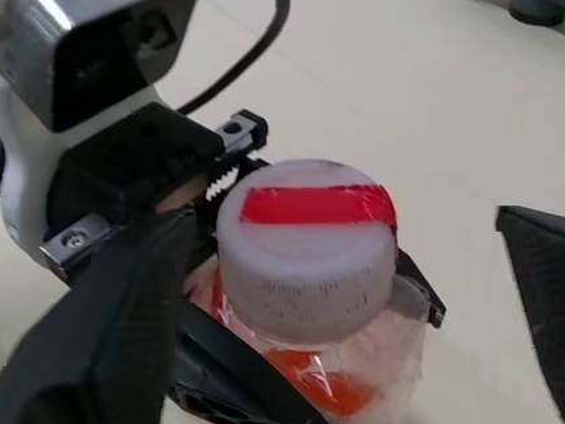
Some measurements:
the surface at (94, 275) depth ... 7.5 cm
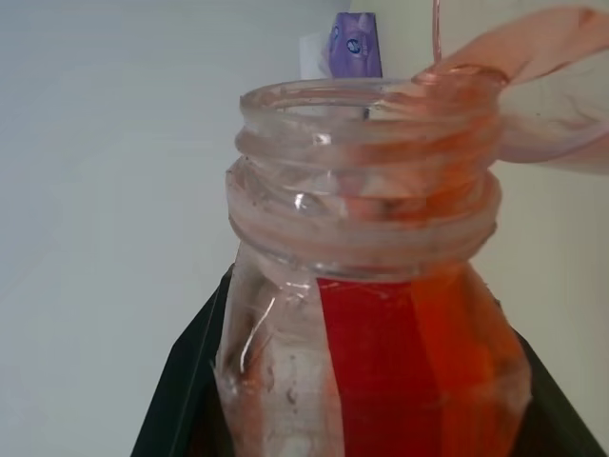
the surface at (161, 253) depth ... 55.6 cm
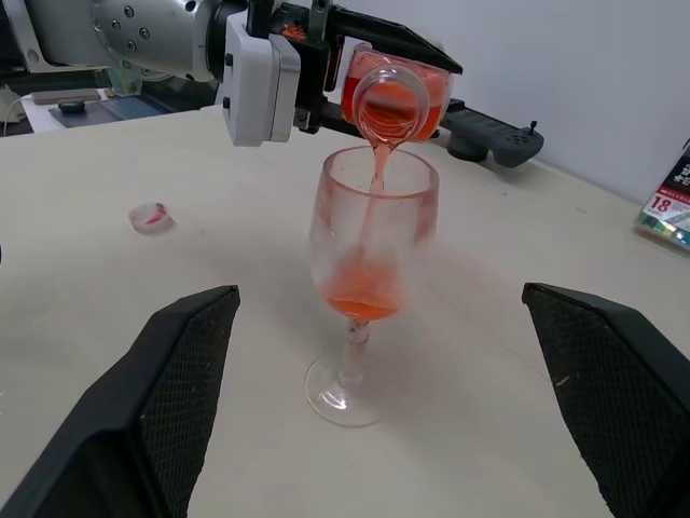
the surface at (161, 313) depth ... 7.9 cm
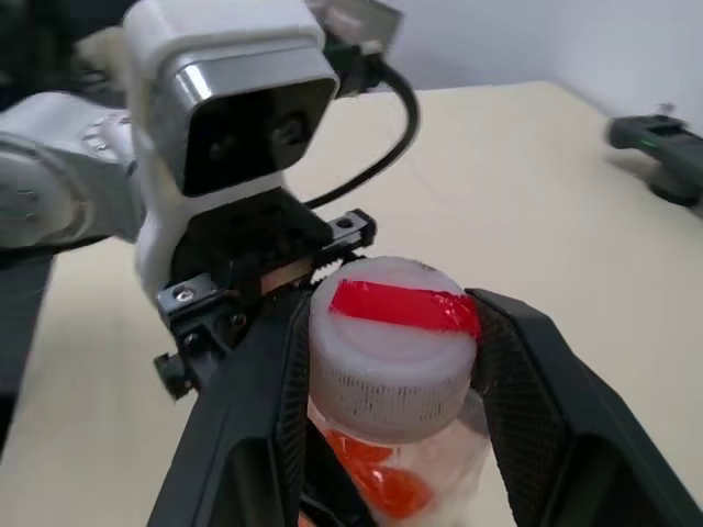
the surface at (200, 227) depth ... 13.8 cm
